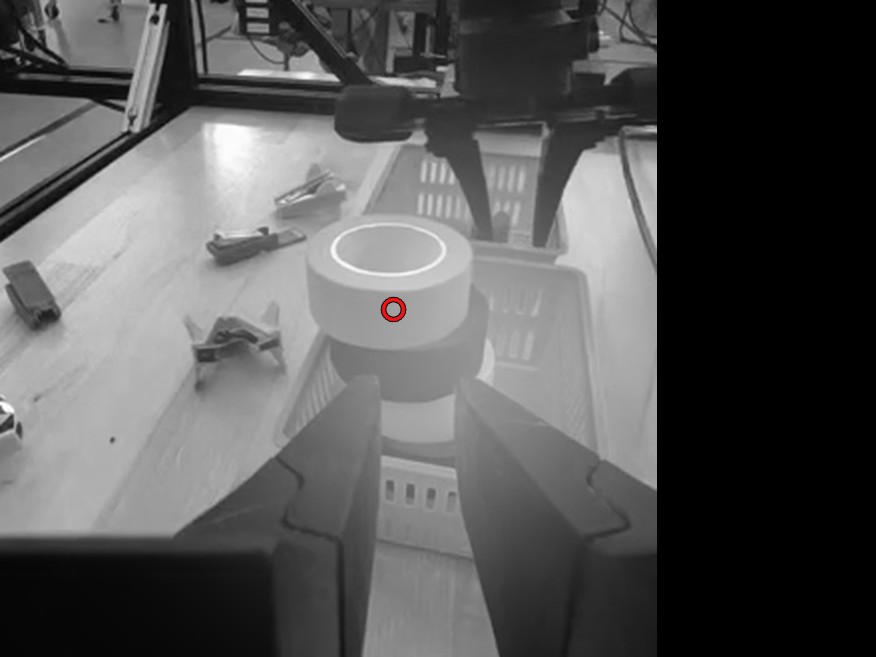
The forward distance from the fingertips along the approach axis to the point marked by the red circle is 10.5 cm.
